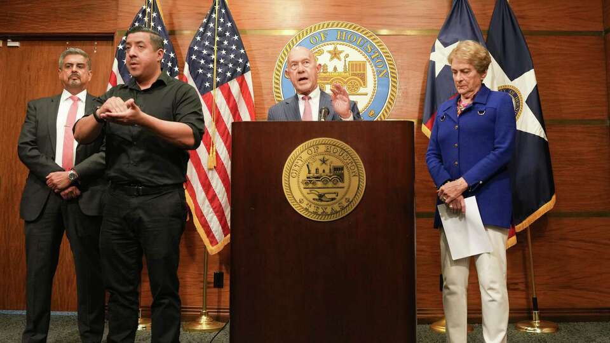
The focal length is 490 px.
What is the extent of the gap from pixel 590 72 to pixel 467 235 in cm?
220

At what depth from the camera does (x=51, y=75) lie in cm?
397

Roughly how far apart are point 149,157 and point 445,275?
1490mm

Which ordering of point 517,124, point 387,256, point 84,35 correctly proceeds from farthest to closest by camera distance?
point 84,35, point 517,124, point 387,256

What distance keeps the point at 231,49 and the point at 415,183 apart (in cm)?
166

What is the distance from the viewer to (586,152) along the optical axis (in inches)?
142

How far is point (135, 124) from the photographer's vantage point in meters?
2.07

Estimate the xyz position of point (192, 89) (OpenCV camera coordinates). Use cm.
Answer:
(-52, -38, 226)

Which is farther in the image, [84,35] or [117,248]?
[84,35]

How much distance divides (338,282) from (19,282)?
3.26 metres

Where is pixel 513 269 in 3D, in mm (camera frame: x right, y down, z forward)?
(1510, 706, 3523)

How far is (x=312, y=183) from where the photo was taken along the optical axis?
169 cm

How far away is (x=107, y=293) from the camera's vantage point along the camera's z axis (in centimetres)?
371

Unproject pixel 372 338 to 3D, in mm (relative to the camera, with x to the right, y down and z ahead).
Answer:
(230, 573, 1668)

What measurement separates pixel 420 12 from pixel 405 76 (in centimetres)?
51

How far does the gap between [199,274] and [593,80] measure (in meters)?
3.26

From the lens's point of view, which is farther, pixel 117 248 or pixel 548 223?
pixel 548 223

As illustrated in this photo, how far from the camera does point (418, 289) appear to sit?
3.53 metres

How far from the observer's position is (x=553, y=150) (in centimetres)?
359

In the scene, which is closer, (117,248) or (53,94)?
(117,248)

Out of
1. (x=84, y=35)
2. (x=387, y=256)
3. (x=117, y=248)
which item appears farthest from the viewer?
(x=84, y=35)

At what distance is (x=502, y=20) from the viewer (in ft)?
11.3

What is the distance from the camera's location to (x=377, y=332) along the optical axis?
1.67m
